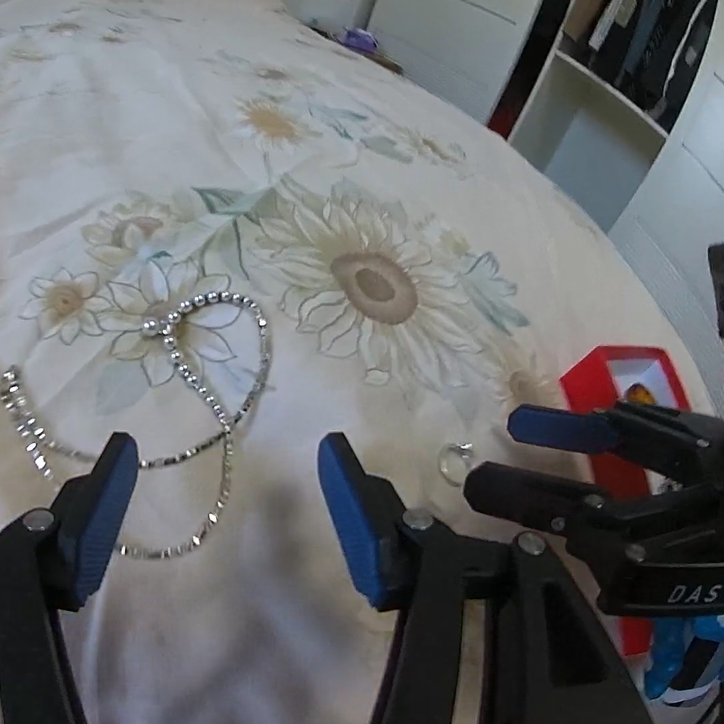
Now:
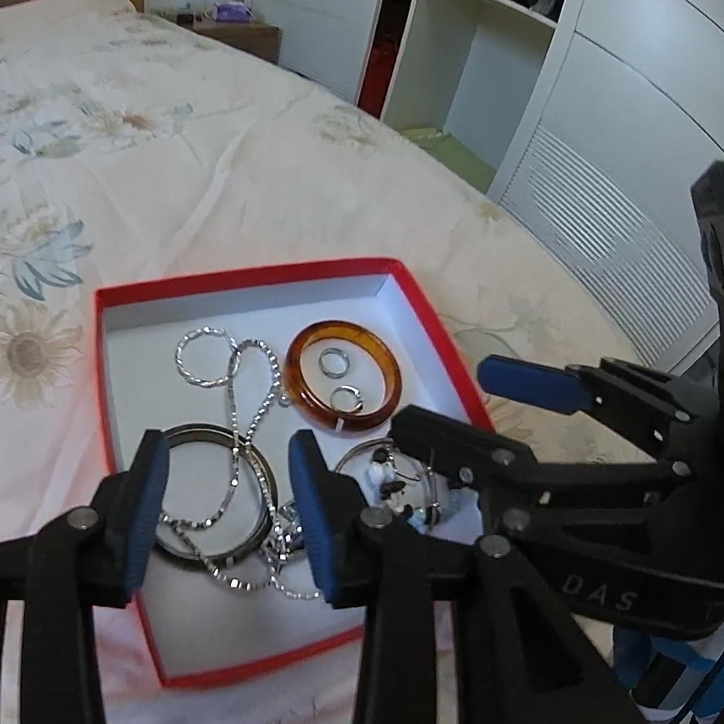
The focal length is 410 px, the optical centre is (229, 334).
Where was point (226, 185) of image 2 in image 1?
[555, 253]
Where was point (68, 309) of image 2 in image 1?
[536, 351]
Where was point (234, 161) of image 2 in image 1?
[546, 229]
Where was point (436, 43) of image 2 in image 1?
[545, 119]
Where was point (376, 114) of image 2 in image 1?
hidden
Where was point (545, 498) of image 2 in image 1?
on the gripper
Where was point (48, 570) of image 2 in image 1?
on the gripper
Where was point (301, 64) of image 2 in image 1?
hidden
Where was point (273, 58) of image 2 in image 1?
hidden
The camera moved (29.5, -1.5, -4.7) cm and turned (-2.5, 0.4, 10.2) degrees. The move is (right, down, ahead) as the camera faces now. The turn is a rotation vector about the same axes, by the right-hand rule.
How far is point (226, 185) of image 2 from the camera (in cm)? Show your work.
In image 1: (555, 253)
Lens distortion: too large to triangulate
Depth by eye ≈ 34.1 cm
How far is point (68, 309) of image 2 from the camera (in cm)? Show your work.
In image 1: (536, 351)
Lens distortion: too large to triangulate
Depth by eye ≈ 25.4 cm
